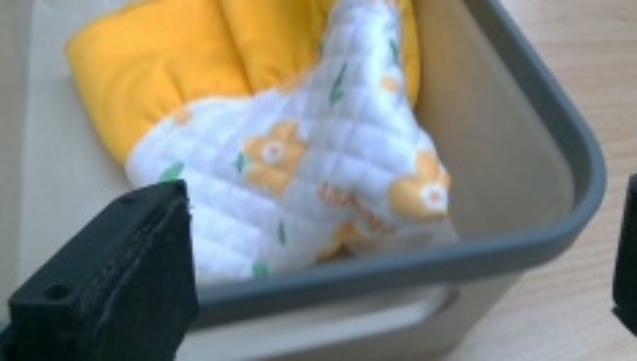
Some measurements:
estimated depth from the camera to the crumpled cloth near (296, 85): 236mm.
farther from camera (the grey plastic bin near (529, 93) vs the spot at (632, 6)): The spot at (632, 6).
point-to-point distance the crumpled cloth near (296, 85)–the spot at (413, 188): 81mm.
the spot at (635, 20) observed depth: 392mm.
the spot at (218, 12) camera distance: 271mm.
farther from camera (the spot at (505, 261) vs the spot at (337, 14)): The spot at (337, 14).
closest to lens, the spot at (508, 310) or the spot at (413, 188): The spot at (413, 188).
